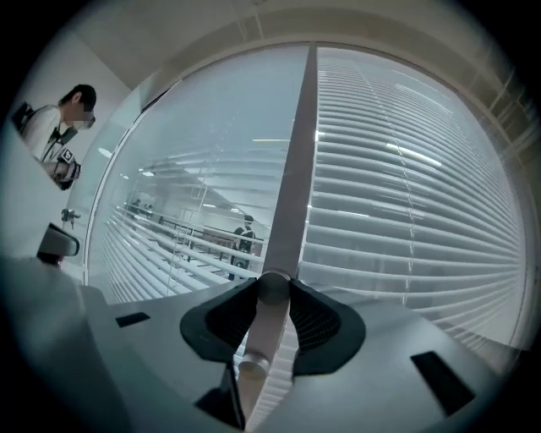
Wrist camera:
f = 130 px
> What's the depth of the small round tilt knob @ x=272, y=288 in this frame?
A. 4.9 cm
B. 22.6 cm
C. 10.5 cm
C
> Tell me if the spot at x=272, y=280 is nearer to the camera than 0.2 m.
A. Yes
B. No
A
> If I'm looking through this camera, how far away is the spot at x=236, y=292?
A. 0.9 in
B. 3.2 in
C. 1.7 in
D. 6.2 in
B
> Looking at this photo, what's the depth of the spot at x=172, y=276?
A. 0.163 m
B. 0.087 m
A
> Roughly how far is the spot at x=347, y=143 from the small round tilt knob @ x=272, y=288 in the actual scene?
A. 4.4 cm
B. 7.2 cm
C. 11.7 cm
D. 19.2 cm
D
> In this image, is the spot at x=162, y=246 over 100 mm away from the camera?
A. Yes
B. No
A
